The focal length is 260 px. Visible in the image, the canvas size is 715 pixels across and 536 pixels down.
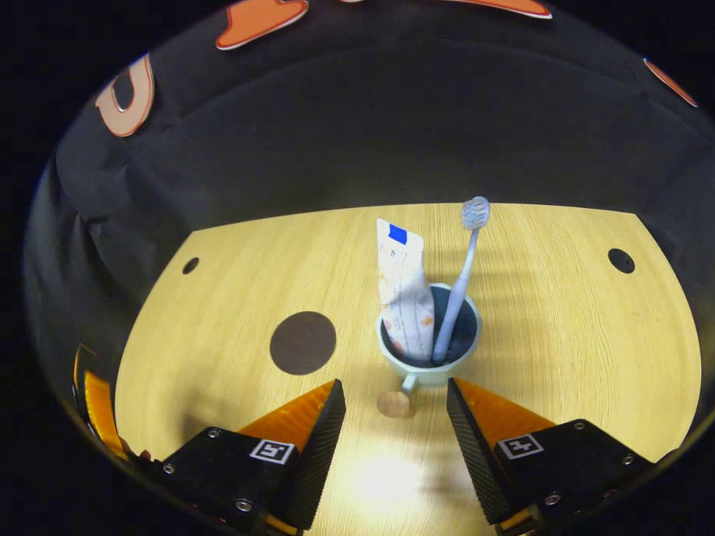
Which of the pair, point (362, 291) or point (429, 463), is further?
point (362, 291)

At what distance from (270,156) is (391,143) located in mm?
195

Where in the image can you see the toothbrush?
[463, 277]

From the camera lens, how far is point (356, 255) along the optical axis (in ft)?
1.27

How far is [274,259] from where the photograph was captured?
438 millimetres

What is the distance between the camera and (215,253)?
513 mm

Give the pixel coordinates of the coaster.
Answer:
(302, 343)

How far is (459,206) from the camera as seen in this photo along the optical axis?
0.39 m

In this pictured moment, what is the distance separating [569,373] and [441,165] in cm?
35.7

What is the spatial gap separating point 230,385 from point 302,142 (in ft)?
1.35

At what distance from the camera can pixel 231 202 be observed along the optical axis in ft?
1.59

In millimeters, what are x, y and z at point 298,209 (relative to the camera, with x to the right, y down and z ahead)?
(-123, -134, 490)

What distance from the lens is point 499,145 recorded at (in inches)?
10.23

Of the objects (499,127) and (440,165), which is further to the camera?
(440,165)

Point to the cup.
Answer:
[429,361]

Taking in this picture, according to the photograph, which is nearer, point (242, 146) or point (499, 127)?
point (499, 127)

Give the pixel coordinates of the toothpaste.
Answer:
[402,293]

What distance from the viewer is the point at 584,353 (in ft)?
0.61

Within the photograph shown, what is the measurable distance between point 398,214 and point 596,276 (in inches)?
13.59

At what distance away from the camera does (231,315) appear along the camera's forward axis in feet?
1.25

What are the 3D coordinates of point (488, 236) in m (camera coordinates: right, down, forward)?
(0.198, -0.057, 0.342)
